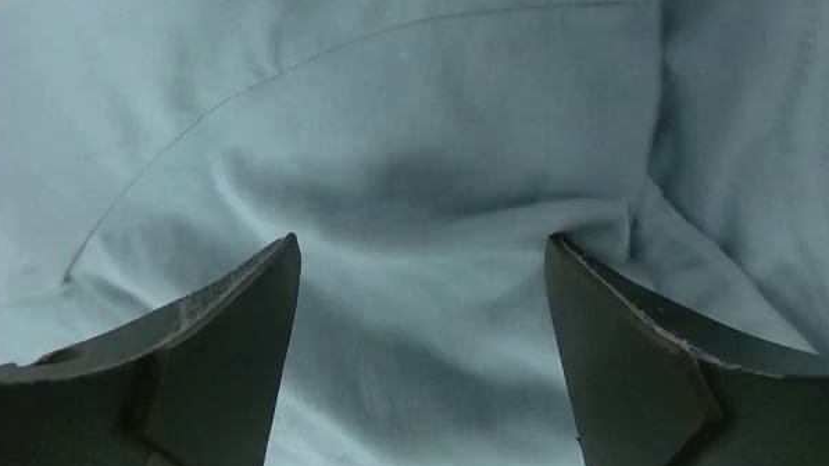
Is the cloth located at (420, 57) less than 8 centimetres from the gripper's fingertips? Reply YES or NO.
YES.
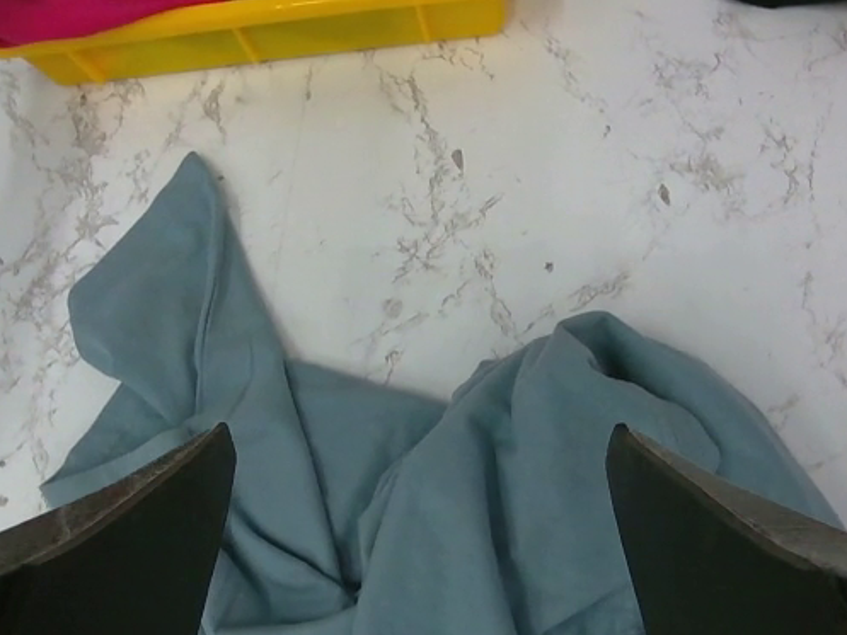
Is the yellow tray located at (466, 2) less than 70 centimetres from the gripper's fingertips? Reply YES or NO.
YES.
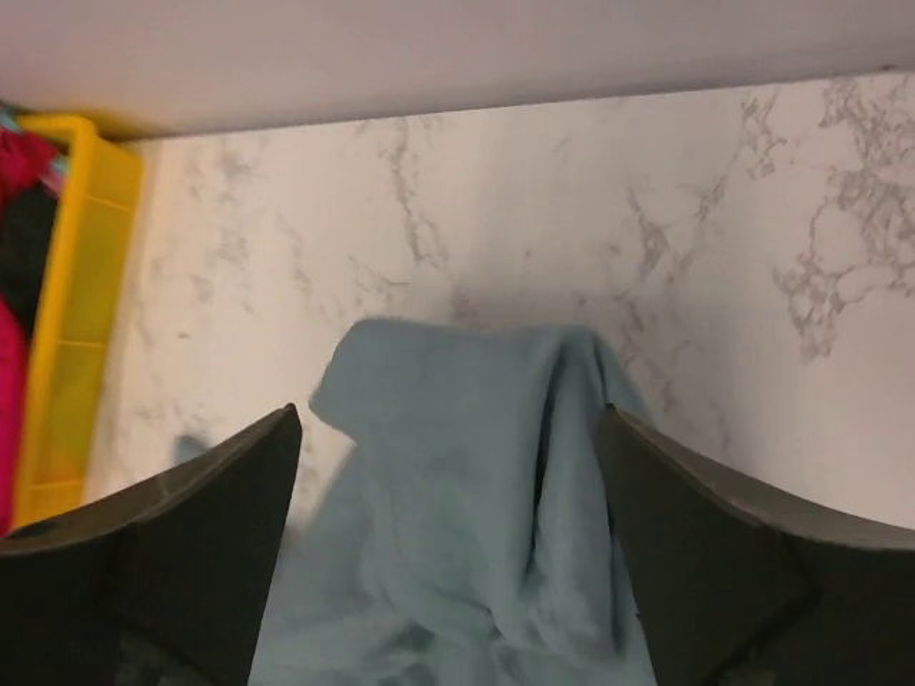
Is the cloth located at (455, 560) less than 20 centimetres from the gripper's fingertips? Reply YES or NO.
YES.
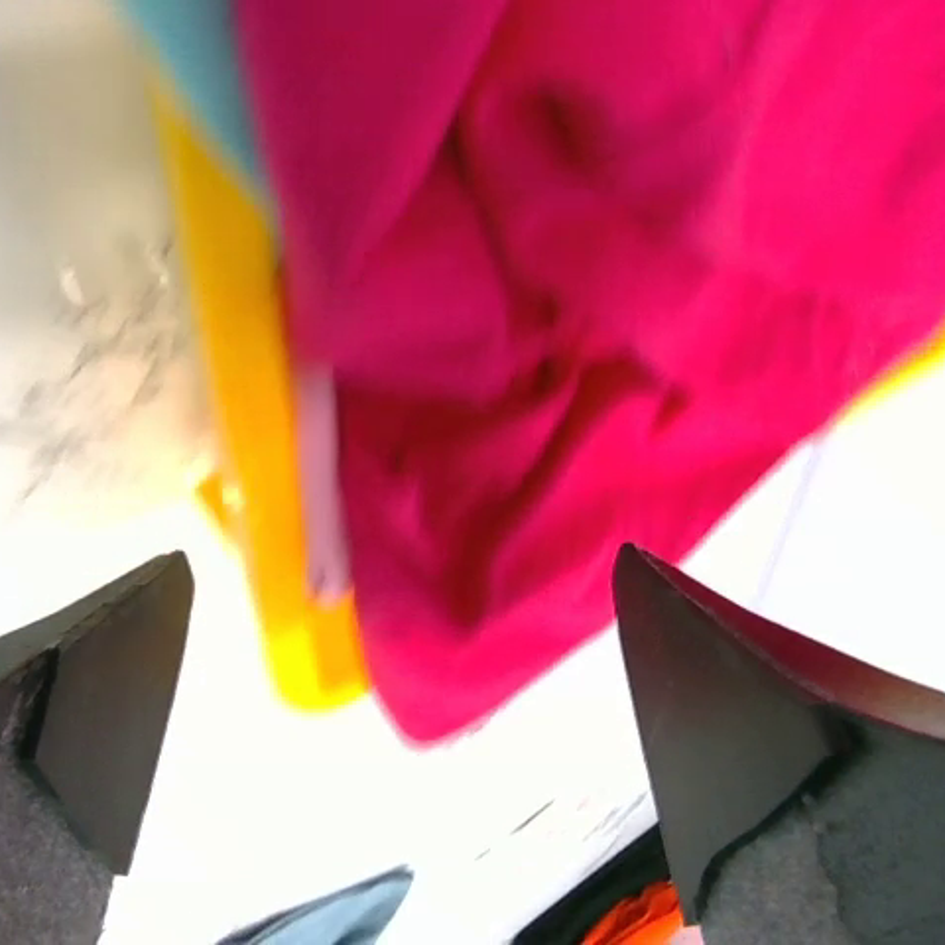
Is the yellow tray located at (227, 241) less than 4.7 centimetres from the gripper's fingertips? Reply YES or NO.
NO.
